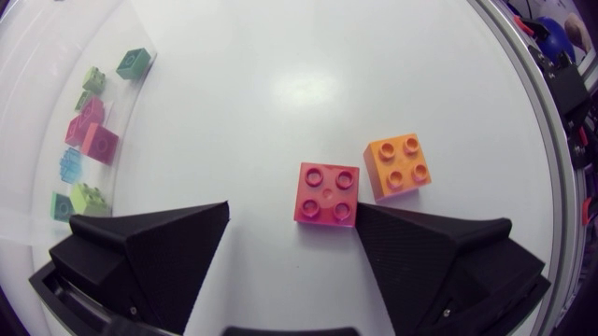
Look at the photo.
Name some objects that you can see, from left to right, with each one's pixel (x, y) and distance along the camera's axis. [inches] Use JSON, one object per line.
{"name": "teal toy brick", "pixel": [135, 63], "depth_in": 6.5}
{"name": "pink toy brick", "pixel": [326, 194], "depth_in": 4.1}
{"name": "orange toy brick", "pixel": [395, 165], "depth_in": 4.2}

